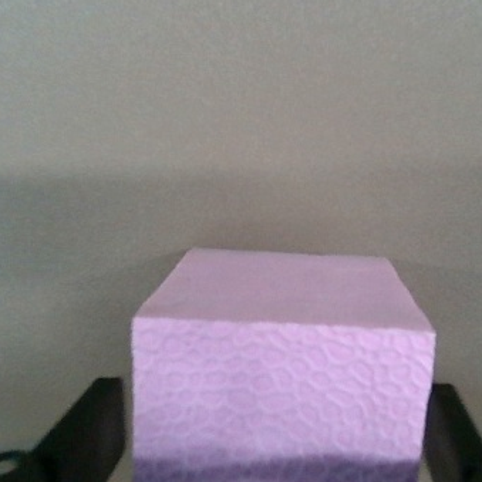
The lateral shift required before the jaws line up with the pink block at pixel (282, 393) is 0.005 m to the right.
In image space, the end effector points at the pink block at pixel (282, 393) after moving up.
